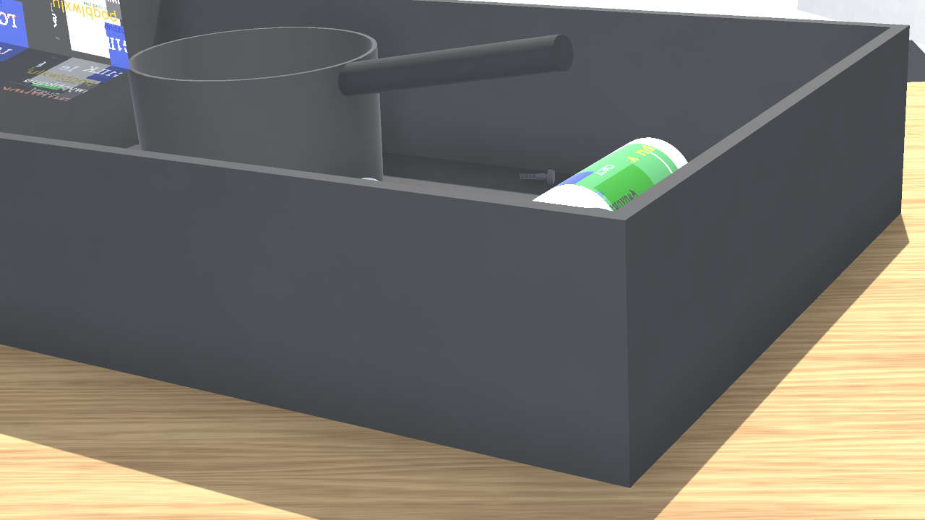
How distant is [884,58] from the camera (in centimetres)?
88.8

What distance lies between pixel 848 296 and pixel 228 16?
0.568 metres

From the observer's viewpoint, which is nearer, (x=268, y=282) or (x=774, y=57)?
(x=268, y=282)

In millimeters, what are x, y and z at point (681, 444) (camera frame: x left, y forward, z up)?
(-98, 683, -83)

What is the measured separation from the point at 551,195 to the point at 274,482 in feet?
0.846

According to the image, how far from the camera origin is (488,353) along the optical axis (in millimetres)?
665

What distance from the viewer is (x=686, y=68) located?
1002 mm

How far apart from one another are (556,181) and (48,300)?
1.271 feet

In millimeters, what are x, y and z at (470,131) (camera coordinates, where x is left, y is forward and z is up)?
(-5, 1107, 94)

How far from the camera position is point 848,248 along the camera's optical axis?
0.877 m

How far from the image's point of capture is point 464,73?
3.051 ft

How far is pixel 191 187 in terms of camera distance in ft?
2.380

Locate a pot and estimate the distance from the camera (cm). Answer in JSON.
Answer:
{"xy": [301, 104], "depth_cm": 97.9}

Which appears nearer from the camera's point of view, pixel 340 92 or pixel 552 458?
pixel 552 458

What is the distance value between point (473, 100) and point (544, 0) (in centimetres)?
315.5

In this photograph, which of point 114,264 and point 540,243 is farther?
point 114,264

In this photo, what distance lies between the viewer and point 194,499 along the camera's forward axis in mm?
659

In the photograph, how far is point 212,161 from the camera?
2.368ft
